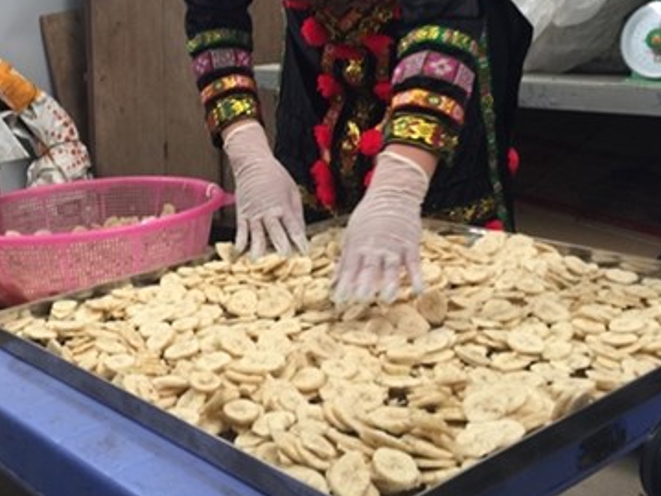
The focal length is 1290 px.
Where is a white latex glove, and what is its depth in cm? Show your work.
Pixel: (383, 235)
Opposite edges: (361, 301), (407, 159)
Span in the image = sqrt((407 - 361)^2 + (301 - 159)^2) = 149 px
Physical span ≈ 19.4 cm
Distance = focal length * physical span / span in the image = 1290 * 19.4 / 149 = 168.0 cm
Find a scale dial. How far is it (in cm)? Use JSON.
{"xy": [660, 39], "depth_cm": 238.2}
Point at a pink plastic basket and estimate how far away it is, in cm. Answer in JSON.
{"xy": [78, 233], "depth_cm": 191.4}
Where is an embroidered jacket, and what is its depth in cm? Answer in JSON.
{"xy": [358, 11], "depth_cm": 203.3}
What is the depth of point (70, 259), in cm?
190.7
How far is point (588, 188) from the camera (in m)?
3.013
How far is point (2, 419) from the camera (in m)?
1.461
